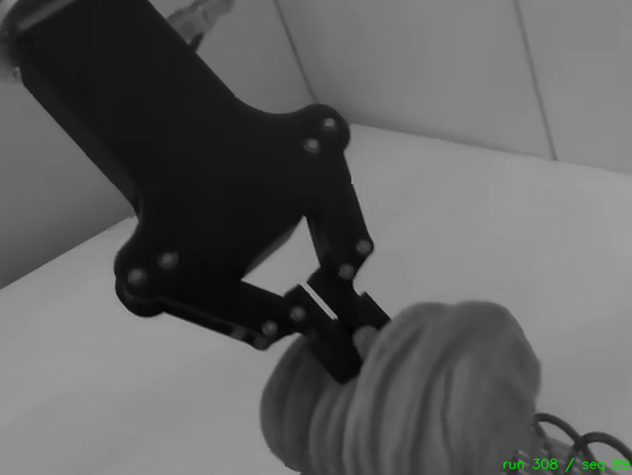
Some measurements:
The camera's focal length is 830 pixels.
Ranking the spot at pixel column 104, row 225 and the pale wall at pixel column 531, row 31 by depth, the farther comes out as the spot at pixel column 104, row 225.
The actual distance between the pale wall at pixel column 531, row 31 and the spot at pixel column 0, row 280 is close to 62.2cm.
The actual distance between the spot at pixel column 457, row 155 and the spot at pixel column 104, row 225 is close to 42.2cm.
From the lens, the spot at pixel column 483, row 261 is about 57.2cm away.
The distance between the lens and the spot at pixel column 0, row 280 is 92.7cm.
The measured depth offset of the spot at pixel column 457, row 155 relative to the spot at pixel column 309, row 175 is 50.5cm.
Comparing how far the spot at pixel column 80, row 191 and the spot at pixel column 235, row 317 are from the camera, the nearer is the spot at pixel column 235, row 317.
